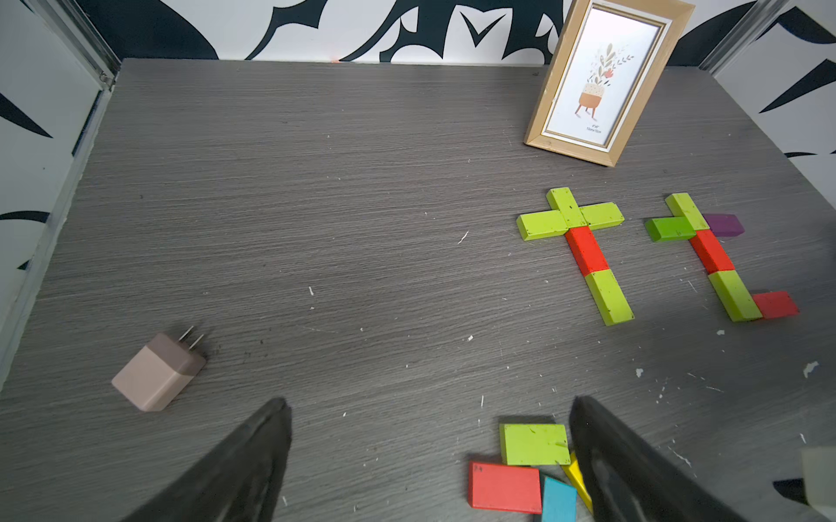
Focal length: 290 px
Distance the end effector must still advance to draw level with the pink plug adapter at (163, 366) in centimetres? About 11.4 centimeters
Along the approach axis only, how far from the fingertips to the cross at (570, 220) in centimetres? About 29.4 centimeters
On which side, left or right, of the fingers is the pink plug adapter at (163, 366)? Left
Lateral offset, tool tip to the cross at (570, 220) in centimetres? Right by 18.9 centimeters
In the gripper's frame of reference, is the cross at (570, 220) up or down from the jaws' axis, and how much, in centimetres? Down by 5.0 centimeters
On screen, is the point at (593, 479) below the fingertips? Yes
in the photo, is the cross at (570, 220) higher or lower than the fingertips Higher
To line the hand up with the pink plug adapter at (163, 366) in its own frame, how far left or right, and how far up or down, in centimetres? Left by 21.8 centimeters and down by 10.2 centimeters
